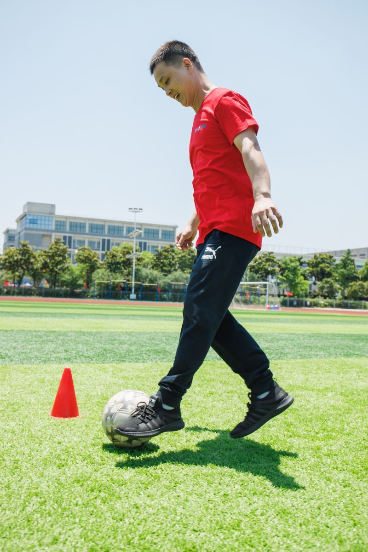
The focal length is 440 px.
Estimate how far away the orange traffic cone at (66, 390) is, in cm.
301.4
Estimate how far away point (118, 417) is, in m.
2.514
